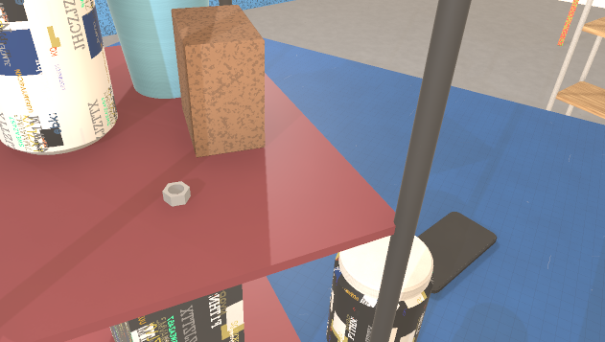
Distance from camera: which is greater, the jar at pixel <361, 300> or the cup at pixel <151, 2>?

The jar

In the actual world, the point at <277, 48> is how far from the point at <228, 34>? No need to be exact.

87 cm

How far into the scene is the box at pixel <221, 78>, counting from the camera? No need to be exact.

28 cm

